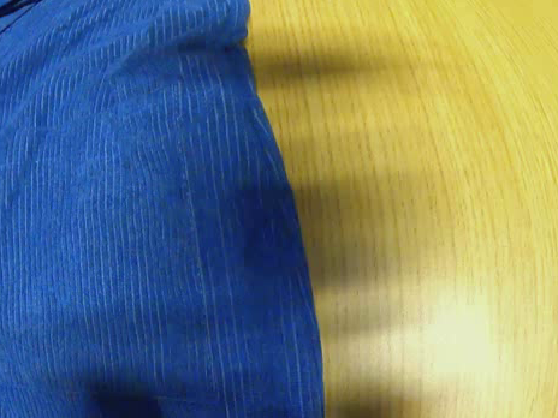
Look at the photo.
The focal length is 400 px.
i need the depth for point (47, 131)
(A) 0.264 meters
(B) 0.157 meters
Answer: (B) 0.157 meters
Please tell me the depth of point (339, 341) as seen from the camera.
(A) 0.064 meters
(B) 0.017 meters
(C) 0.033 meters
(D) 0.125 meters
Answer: (D) 0.125 meters
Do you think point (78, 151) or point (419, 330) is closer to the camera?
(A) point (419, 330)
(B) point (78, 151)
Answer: (A) point (419, 330)
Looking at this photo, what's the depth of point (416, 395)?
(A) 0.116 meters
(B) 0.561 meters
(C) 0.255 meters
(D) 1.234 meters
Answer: (A) 0.116 meters
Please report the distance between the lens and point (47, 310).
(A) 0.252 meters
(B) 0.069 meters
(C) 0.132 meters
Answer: (C) 0.132 meters
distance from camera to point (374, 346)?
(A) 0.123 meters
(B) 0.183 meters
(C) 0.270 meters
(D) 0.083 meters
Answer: (A) 0.123 meters
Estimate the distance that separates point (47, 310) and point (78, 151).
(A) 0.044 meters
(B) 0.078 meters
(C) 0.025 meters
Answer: (B) 0.078 meters
